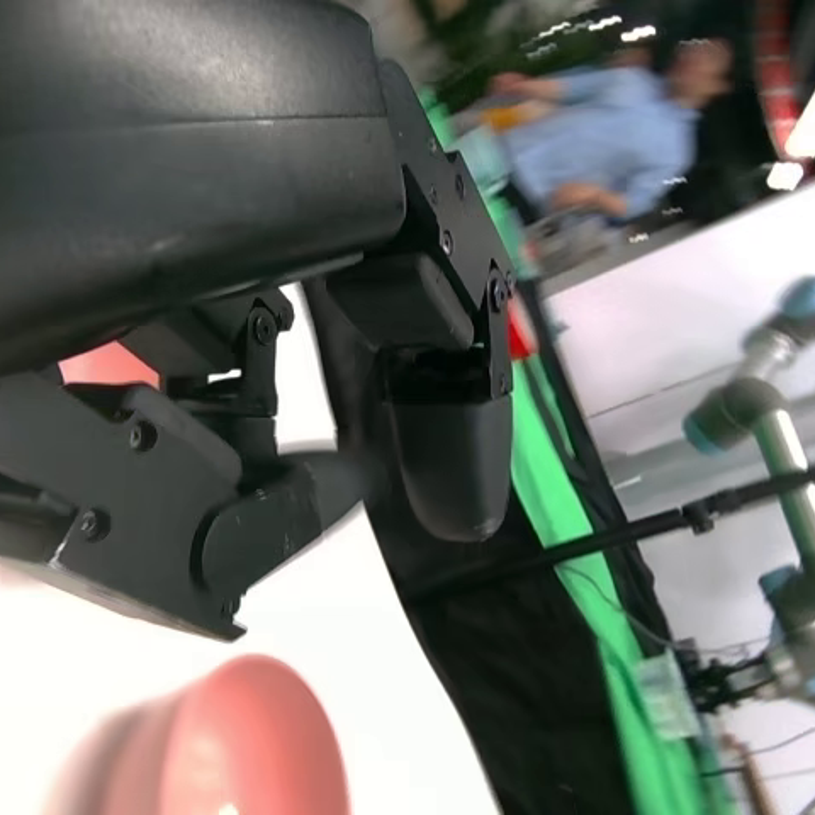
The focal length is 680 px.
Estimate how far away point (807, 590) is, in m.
1.210
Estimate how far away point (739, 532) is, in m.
1.956
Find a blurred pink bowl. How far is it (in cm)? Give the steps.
Position in the image: (214, 747)
Opposite edges: (90, 734), (335, 734)
Span in the image = 335 - 90 = 245 px
Physical span ≈ 10.2 cm
Distance from the camera = focal length * physical span / span in the image = 680 * 10.2 / 245 = 28.3 cm
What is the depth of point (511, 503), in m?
0.888
